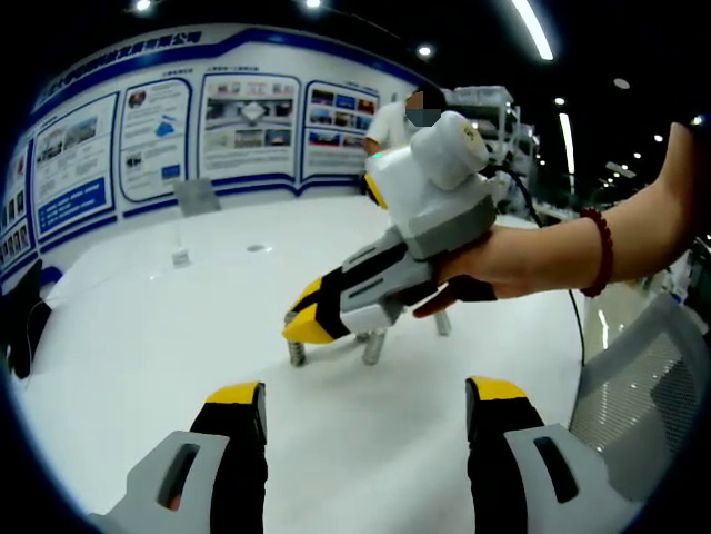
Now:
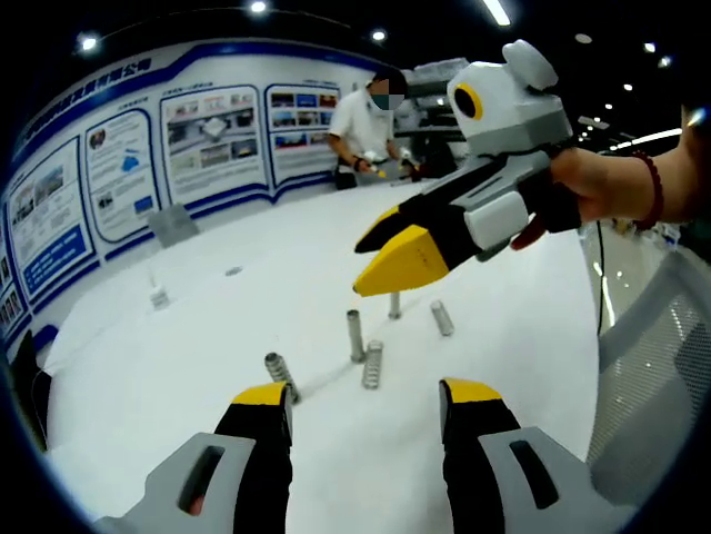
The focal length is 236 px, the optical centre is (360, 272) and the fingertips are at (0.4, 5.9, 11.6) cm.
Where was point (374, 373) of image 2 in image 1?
[375, 352]
